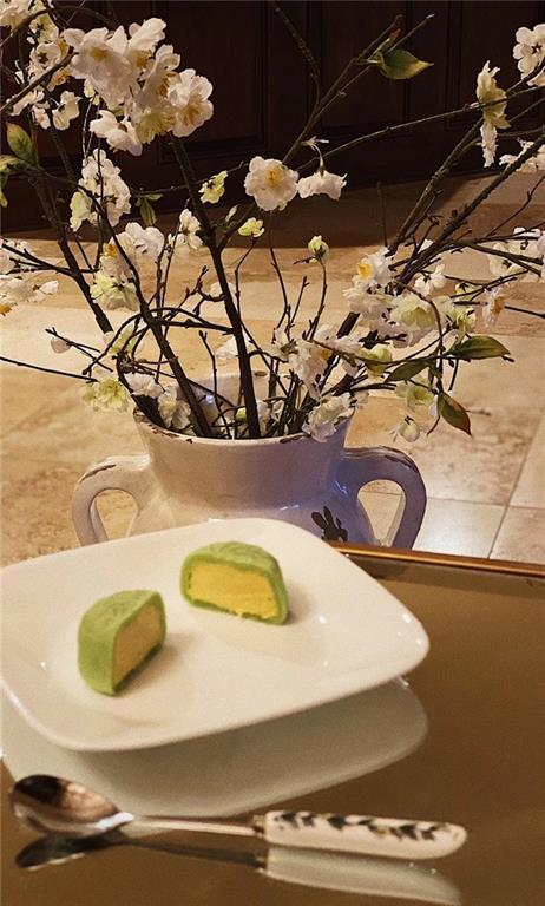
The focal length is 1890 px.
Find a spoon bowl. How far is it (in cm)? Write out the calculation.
Location: (64, 807)
Edges: (10, 794), (127, 822)
Span in pixels = √((127 - 10)² + (822 - 794)²) = 120 px
Real span ≈ 4.2 cm
Depth = focal length × real span / span in pixels = 1890 × 4.2 / 120 = 66.2 cm
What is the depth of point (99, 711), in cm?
70.1
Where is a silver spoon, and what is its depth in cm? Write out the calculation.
Location: (269, 827)
Edges: (11, 802), (460, 845)
Span in pixels = √((460 - 11)² + (845 - 802)²) = 451 px
Real span ≈ 15.6 cm
Depth = focal length × real span / span in pixels = 1890 × 15.6 / 451 = 65.4 cm
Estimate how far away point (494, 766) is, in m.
0.693
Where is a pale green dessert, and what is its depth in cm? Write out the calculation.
Location: (119, 638)
Edges: (89, 684), (151, 591)
Span in pixels = √((151 - 89)² + (684 - 591)²) = 112 px
Real span ≈ 4.3 cm
Depth = focal length × real span / span in pixels = 1890 × 4.3 / 112 = 72.6 cm
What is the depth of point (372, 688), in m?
0.712
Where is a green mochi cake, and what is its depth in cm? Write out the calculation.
Location: (236, 580)
Edges: (183, 564), (287, 598)
Span in pixels = √((287 - 183)² + (598 - 564)²) = 109 px
Real span ≈ 4.5 cm
Depth = focal length × real span / span in pixels = 1890 × 4.5 / 109 = 78.0 cm
